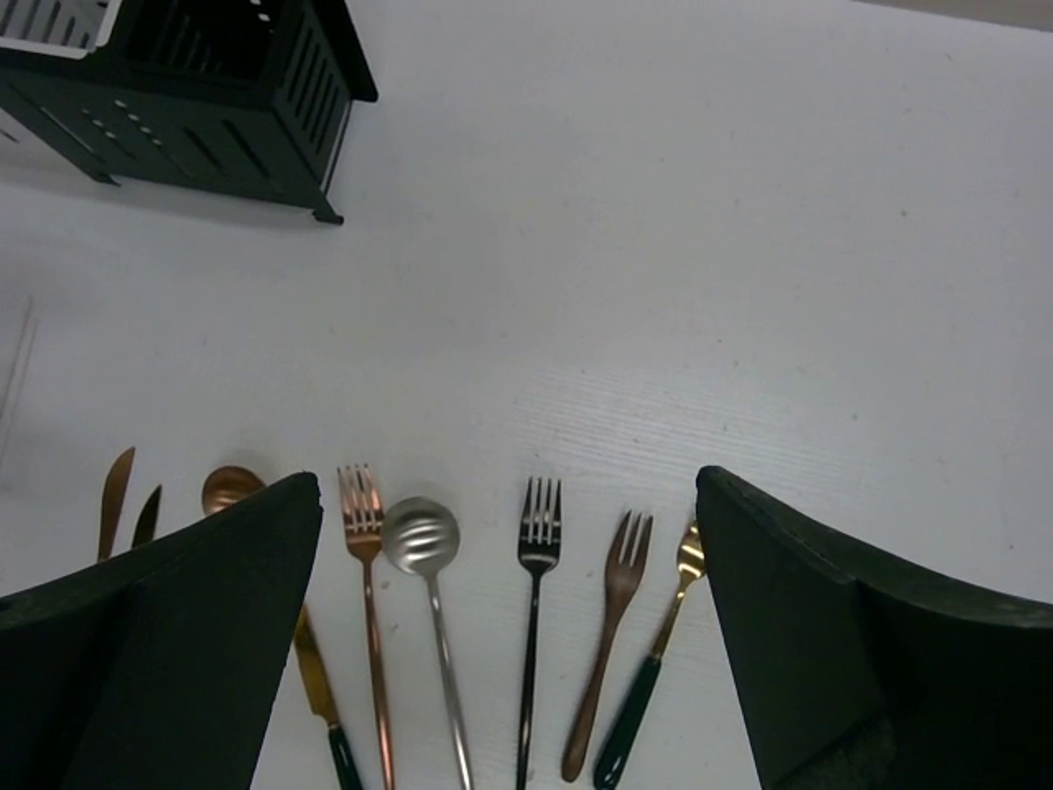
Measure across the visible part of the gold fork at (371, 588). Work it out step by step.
Real span ≈ 16.7 cm
Endpoints: (356, 466), (391, 737)
Span in the image = √((391 − 356)² + (737 − 466)²) = 273 px
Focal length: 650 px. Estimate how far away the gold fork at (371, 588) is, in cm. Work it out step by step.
Depth = focal length × real span ÷ span in the image = 650 × 16.7 ÷ 273 = 39.8 cm
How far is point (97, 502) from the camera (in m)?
0.423
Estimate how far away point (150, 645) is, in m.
0.083
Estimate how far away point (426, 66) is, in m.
0.483
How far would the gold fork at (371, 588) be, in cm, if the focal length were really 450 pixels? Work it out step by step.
Depth = focal length × real span ÷ span in the image = 450 × 16.7 ÷ 273 = 27.5 cm
